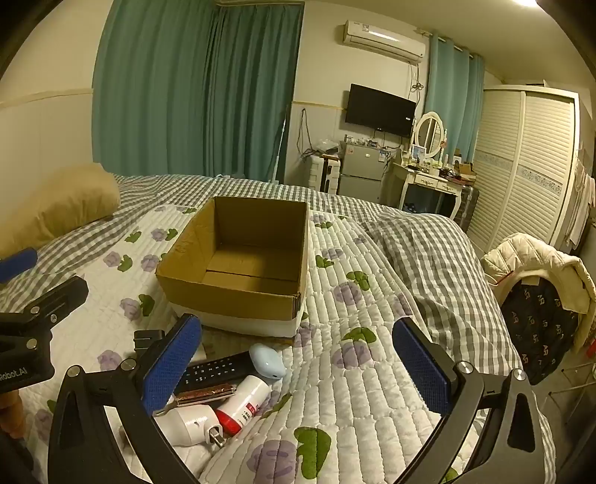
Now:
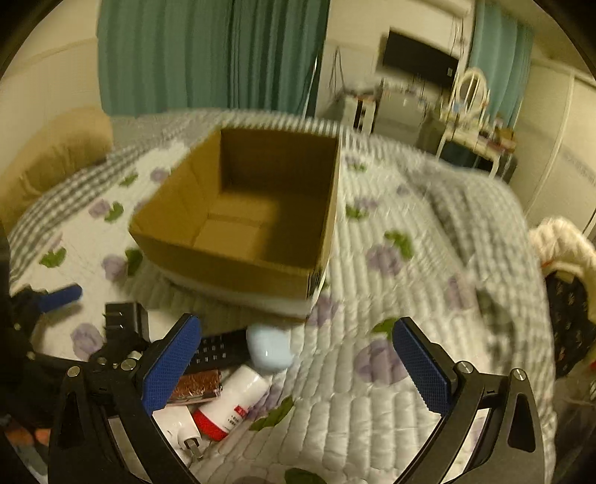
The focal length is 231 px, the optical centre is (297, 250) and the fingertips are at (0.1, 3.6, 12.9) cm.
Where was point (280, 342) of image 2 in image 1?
[275, 357]
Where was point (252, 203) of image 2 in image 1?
[240, 258]
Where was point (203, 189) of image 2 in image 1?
[202, 249]
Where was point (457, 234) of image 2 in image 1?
[404, 264]
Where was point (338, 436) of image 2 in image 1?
[328, 404]
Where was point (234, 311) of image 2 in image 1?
[236, 338]
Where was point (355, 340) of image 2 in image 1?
[331, 348]
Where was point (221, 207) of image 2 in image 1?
[216, 263]
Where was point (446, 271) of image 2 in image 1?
[394, 293]
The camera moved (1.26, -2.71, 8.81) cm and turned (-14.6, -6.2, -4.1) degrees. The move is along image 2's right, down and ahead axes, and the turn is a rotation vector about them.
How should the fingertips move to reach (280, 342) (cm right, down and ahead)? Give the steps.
Same point in image 1: (275, 357)
Lens distortion: too large to triangulate
Depth ≈ 20.9 cm
Right of the camera ≈ -1.6 cm
Down from the camera ≈ 8.9 cm
From the fingertips = (right, down, depth) − fingertips = (-1.6, 8.9, 20.9) − (0.1, 3.6, 12.9) = (-1.7, 5.3, 8.0) cm
Between the fingers? no
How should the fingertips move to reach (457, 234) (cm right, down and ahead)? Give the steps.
Same point in image 1: (404, 264)
Lens distortion: too large to triangulate
Depth ≈ 23.0 cm
Right of the camera ≈ 19.5 cm
Down from the camera ≈ -1.9 cm
From the fingertips = (right, down, depth) − fingertips = (19.5, -1.9, 23.0) − (0.1, 3.6, 12.9) = (19.4, -5.5, 10.1) cm
Between the fingers? no
